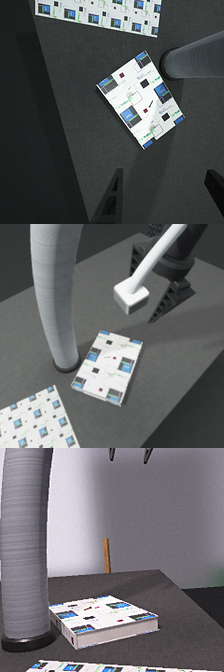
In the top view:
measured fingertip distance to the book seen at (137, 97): 0.294m
